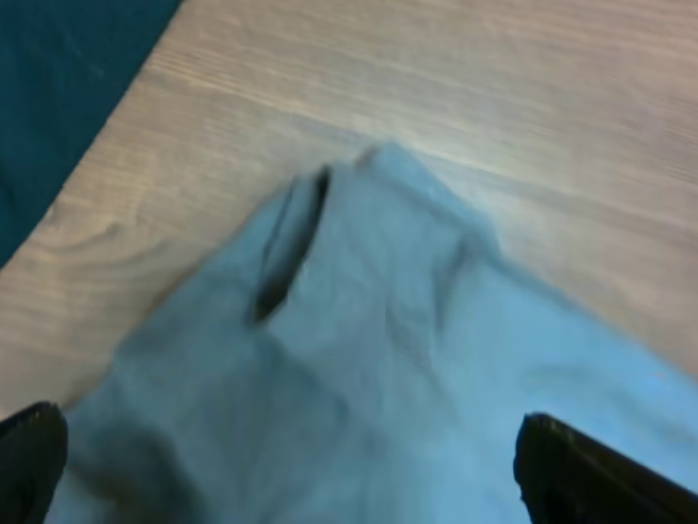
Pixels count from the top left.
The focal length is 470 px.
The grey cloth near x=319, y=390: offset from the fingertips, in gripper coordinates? right 1.5 centimeters; down 11.3 centimeters; forward 14.1 centimeters
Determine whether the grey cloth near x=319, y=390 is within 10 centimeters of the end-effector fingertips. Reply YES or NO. NO
